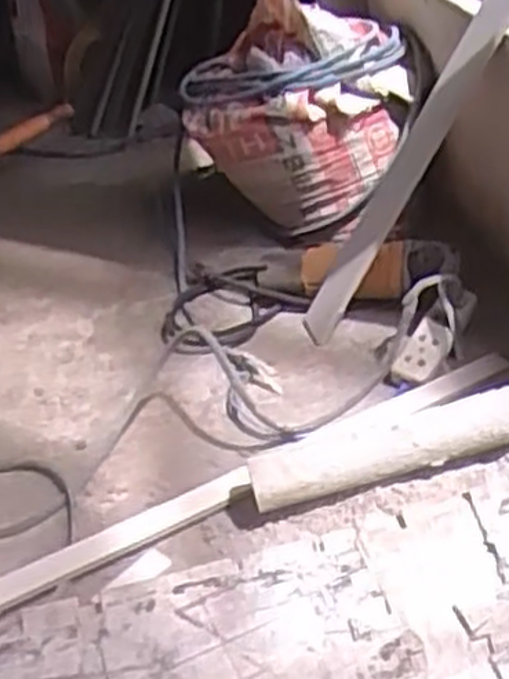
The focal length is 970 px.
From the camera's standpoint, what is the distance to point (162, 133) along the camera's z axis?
5.269 feet

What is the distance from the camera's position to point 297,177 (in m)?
1.187

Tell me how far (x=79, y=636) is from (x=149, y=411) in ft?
1.082

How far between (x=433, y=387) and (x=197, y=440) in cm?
25.1

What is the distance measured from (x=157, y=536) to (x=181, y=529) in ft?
0.072

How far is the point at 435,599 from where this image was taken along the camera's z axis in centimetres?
73.7

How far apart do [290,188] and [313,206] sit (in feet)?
0.123

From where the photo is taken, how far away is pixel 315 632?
2.433ft

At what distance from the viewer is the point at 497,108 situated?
0.977 m

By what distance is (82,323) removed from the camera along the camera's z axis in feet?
3.967

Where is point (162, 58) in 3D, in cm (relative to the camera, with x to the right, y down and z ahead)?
(-15.3, -46.7, 161.7)

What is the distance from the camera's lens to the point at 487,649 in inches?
27.54

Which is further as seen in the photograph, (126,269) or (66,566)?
(126,269)

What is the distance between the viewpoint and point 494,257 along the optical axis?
1017mm

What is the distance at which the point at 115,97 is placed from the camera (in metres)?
1.701

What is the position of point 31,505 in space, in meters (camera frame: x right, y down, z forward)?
(-0.215, 0.161, 0.963)

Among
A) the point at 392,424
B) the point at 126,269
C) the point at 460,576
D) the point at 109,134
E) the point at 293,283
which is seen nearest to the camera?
the point at 460,576

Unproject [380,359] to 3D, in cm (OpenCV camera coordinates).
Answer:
(13.4, 2.1, 102.8)

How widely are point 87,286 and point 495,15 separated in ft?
2.025

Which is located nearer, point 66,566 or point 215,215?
point 66,566

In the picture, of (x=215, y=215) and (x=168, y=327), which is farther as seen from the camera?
(x=215, y=215)

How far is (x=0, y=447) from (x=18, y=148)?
2.354 feet

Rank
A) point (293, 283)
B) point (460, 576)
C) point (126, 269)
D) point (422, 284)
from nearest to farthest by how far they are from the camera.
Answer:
point (460, 576)
point (422, 284)
point (293, 283)
point (126, 269)
